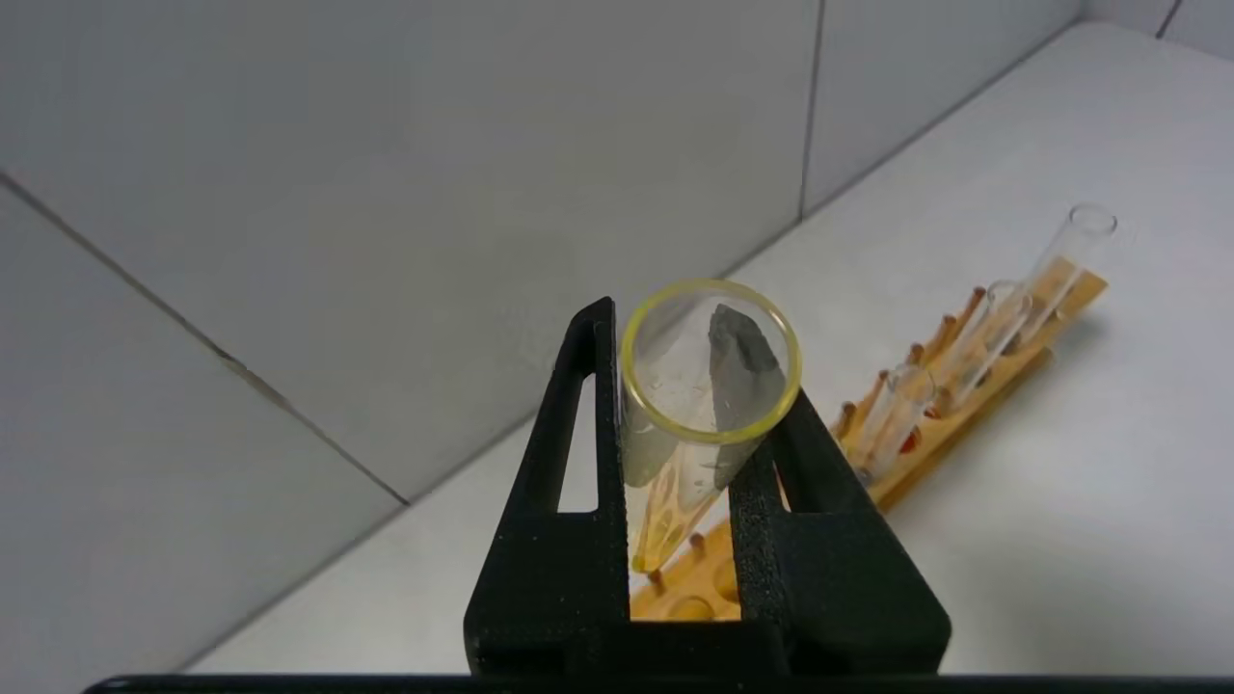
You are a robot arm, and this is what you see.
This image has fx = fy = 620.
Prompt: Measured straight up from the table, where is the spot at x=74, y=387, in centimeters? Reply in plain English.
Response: It's 22.6 cm up.

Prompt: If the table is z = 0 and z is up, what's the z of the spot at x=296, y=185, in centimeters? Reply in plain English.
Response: Its height is 25.6 cm.

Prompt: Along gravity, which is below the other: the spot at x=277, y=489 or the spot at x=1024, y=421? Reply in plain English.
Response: The spot at x=1024, y=421 is lower.

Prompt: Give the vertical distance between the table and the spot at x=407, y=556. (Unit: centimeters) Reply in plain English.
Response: It's 0.0 cm up.

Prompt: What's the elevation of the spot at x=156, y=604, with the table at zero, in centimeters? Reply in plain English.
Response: It's 7.2 cm up.

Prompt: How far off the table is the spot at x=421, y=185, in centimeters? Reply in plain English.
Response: It's 22.4 cm up.

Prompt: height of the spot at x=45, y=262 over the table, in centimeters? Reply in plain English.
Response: It's 27.8 cm up.

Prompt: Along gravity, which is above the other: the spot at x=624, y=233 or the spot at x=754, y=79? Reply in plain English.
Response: The spot at x=754, y=79 is higher.

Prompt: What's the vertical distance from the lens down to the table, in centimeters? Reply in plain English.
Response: The camera is at 41.7 cm.

